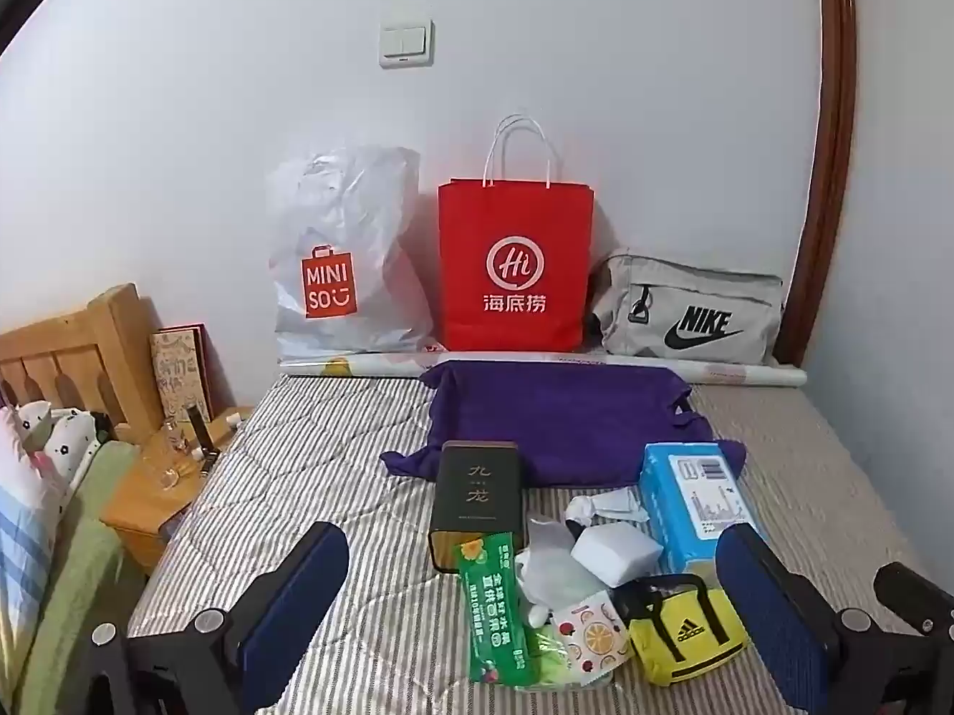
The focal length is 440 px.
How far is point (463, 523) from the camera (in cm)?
35.3
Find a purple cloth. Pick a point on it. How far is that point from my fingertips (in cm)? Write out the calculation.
Where the fingertips would meet: pixel (533, 515), depth ≈ 13.1 cm
Purple cloth: pixel (582, 424), depth ≈ 57.3 cm
Forward = object depth − fingertip depth = 57.3 − 13.1 = 44.2 cm
Right of the fingertips ≈ 6.4 cm
Down from the fingertips ≈ -0.3 cm
Total distance = √(forward² + right² + down²) = √(44.2² + 6.4² + (-0.3)²) = 44.7 cm
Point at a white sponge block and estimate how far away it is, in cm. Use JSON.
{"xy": [614, 551], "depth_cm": 33.8}
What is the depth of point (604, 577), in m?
0.331
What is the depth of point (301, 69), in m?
0.512
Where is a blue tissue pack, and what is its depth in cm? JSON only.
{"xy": [690, 492], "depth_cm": 39.9}
